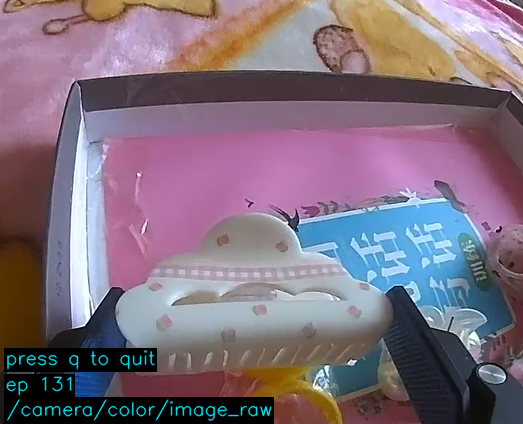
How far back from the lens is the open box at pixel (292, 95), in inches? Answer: 8.1
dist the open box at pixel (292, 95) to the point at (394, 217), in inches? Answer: 3.3
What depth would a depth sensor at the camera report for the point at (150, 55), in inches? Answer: 9.6
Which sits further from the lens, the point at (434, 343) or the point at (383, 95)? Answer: point at (383, 95)
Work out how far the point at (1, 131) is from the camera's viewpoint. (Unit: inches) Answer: 7.0
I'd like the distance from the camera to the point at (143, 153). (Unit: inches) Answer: 7.4
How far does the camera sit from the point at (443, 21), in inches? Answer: 16.4
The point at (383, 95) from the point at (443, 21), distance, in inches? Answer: 11.8
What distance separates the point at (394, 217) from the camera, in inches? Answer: 7.6
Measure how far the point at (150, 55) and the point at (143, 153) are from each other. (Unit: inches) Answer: 3.8
